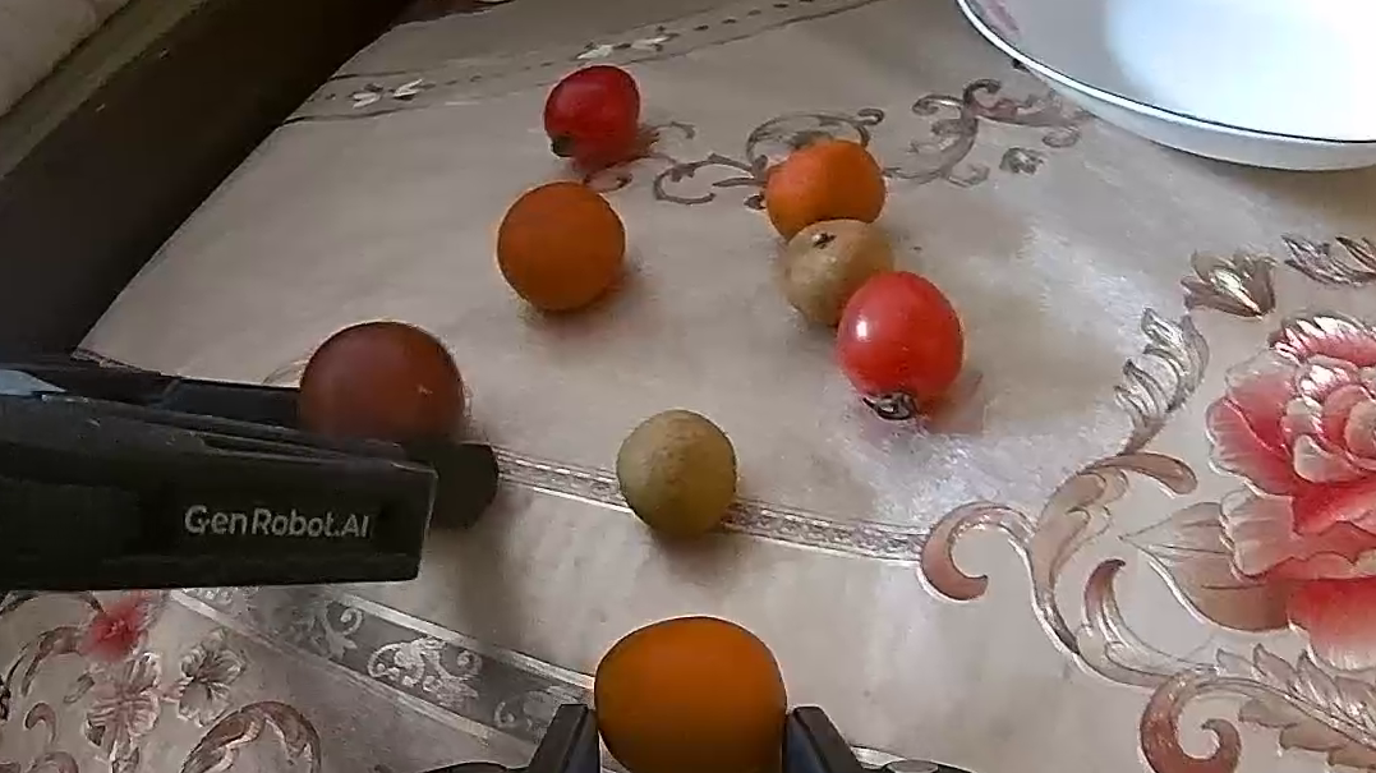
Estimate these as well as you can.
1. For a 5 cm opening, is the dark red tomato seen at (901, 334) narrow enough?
Yes.
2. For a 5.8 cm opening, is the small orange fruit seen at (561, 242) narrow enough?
Yes.
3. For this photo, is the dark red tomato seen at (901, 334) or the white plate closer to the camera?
The dark red tomato, by the look of it.
